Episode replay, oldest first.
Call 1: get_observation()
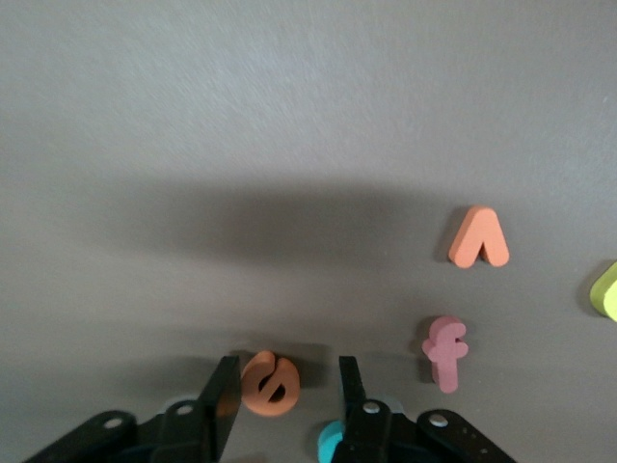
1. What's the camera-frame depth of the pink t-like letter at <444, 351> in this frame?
15.7 cm
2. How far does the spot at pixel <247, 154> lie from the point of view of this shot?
14.1 cm
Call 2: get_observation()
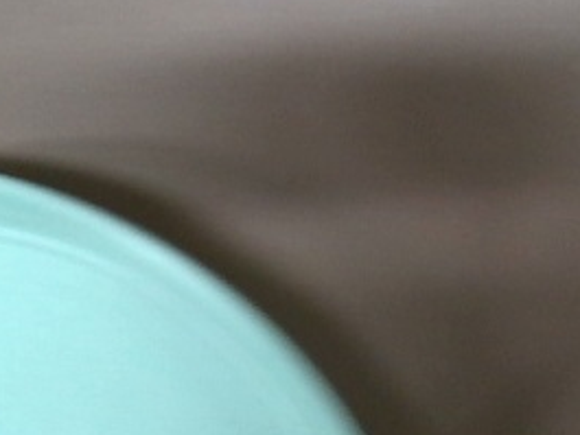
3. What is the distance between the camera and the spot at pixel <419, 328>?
17.7 cm
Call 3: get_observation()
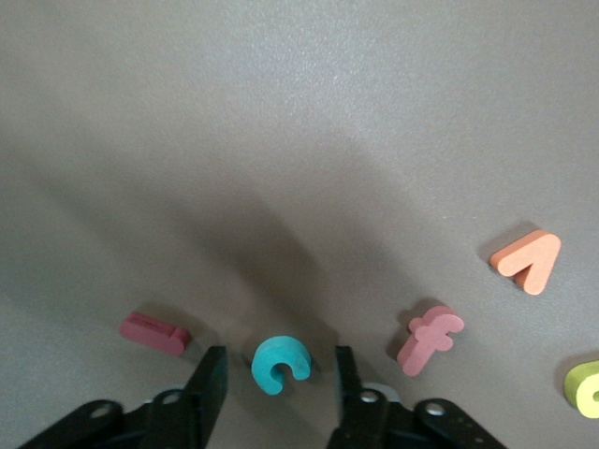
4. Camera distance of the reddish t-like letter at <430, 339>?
14.9 cm
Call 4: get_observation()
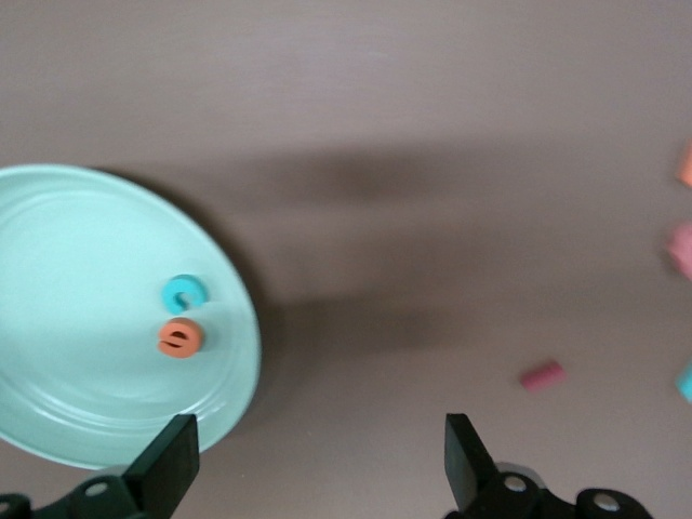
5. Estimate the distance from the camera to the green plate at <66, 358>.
26.1 cm
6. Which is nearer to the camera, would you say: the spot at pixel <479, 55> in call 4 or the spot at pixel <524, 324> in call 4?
the spot at pixel <479, 55> in call 4
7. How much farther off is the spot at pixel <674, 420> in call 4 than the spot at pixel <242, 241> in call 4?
5.3 cm
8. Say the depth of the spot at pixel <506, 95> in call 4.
21.9 cm
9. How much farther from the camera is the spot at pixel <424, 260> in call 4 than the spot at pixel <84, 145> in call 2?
7.4 cm
